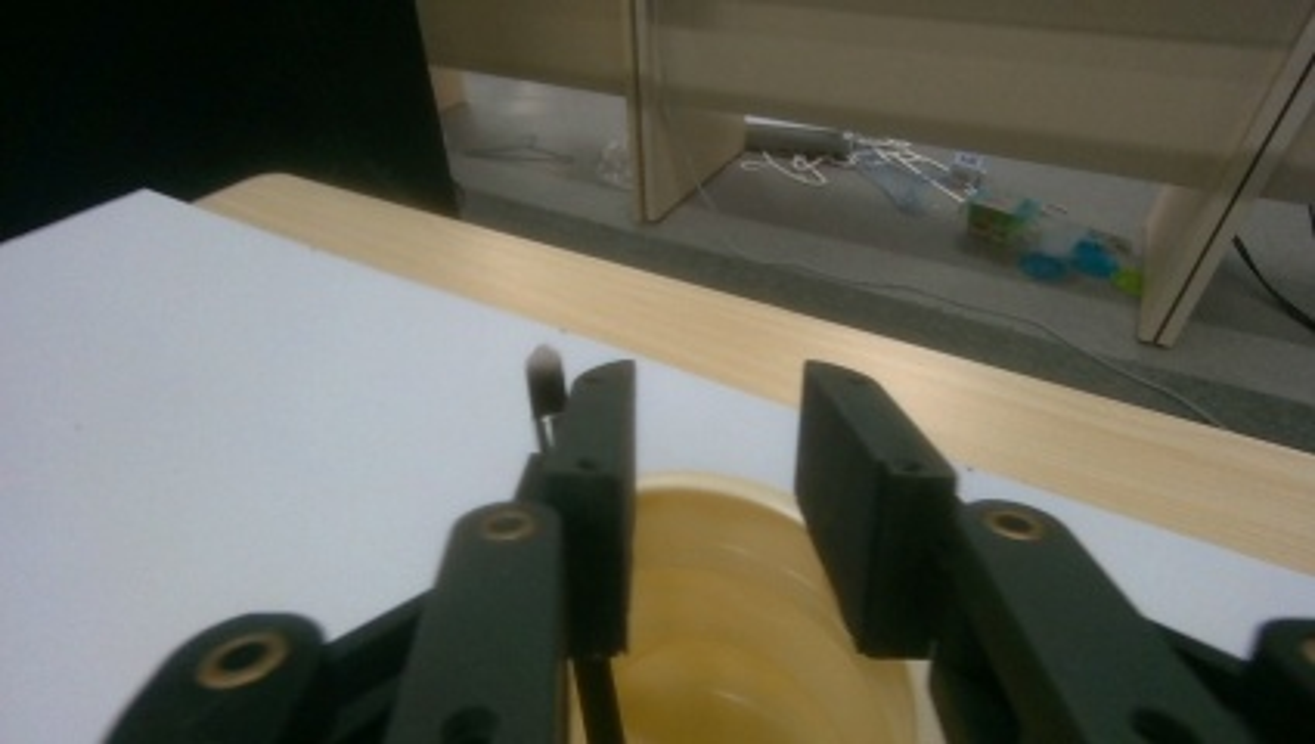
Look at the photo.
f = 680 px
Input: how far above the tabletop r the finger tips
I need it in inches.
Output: about 5.2 in
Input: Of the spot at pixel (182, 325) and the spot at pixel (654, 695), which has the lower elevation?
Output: the spot at pixel (182, 325)
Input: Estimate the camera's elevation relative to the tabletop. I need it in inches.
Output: about 8.3 in
